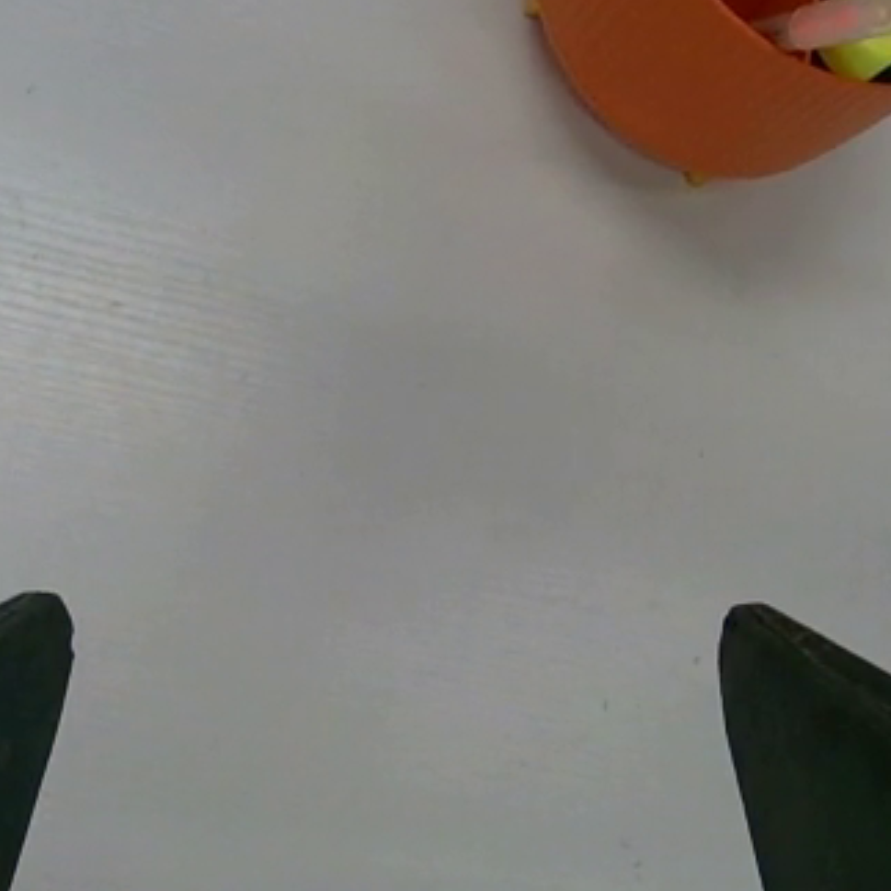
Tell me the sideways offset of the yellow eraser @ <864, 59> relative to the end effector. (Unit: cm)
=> 13.3 centimetres right
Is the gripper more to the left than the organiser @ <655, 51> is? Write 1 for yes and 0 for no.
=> 1
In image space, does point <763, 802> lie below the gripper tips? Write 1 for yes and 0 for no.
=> 1
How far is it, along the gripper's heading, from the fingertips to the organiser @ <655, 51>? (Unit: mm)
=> about 246 millimetres
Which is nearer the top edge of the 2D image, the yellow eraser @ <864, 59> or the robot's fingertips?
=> the yellow eraser @ <864, 59>
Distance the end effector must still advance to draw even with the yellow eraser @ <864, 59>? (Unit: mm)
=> about 217 millimetres
